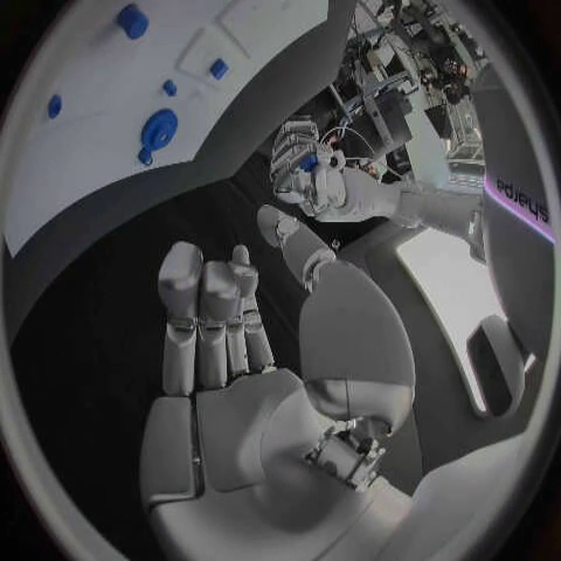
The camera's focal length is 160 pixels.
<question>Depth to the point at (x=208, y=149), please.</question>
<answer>around 343 mm</answer>
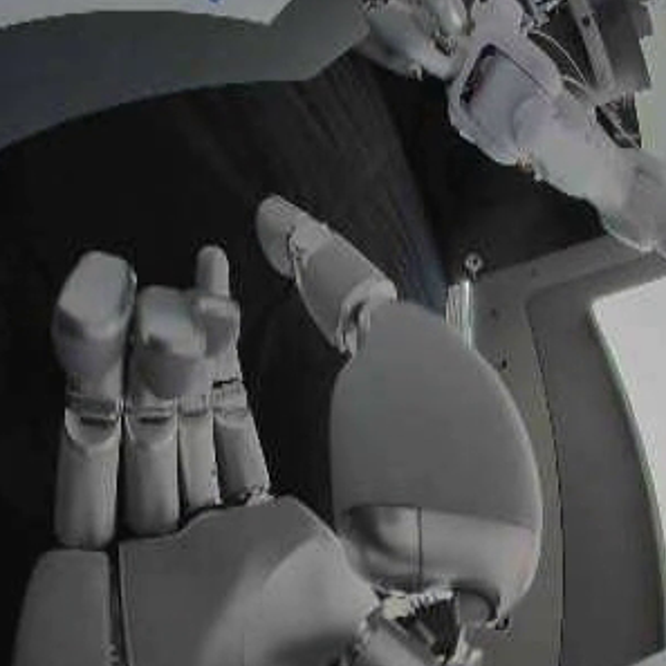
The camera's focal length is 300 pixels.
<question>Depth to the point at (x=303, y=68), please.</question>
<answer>around 608 mm</answer>
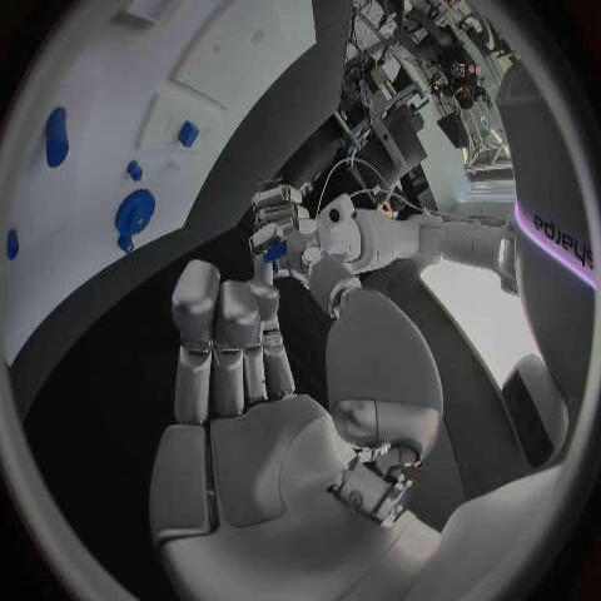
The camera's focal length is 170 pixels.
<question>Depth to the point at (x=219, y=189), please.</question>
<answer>around 356 mm</answer>
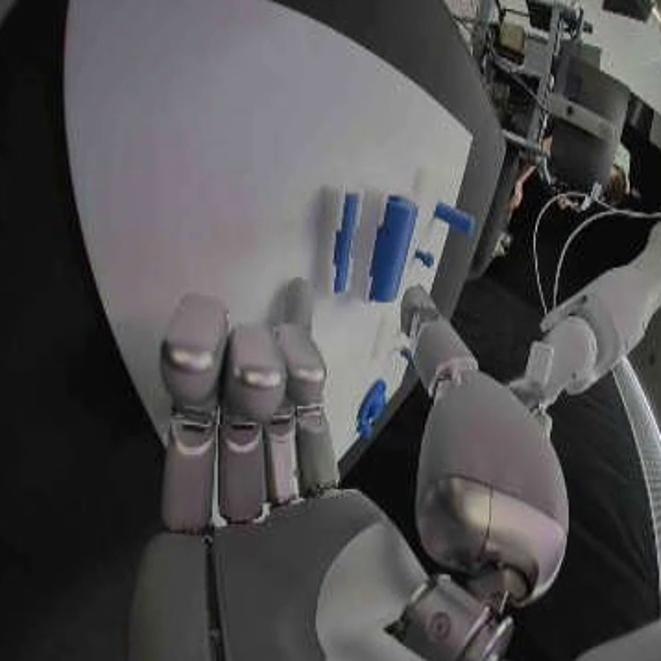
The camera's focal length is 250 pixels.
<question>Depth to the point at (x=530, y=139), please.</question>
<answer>around 791 mm</answer>
